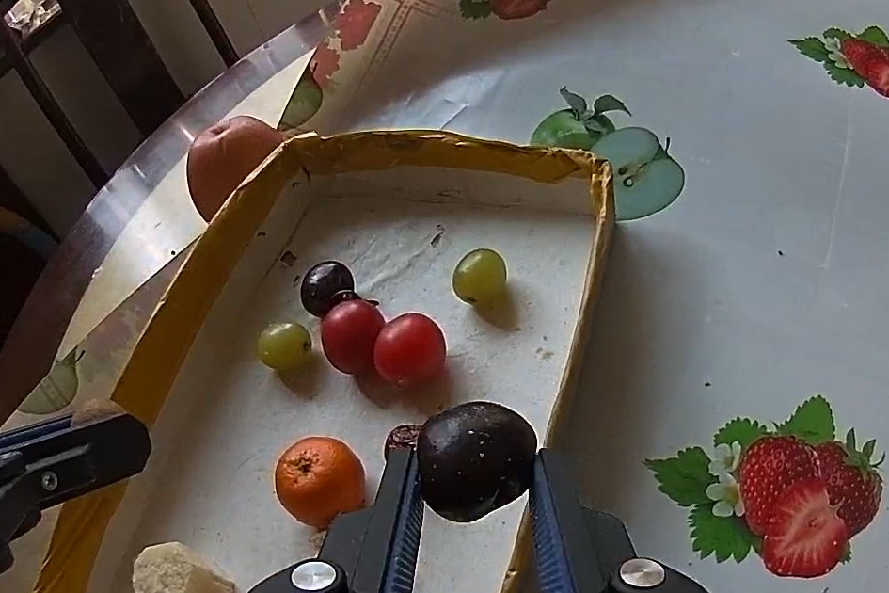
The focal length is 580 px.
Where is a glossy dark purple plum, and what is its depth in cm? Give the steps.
Pixel: (476, 461)
Opposite edges: (418, 467), (536, 455)
Apparent size = √((536 − 418)² + (467 − 455)²) = 119 px
Physical size ≈ 2.4 cm
Distance from the camera = focal length × physical size ÷ apparent size = 580 × 2.4 ÷ 119 = 11.7 cm
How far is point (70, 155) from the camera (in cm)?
93.9
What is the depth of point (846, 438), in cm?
19.1
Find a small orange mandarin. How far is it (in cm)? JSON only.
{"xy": [321, 479], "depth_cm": 20.1}
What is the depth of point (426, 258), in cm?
28.9
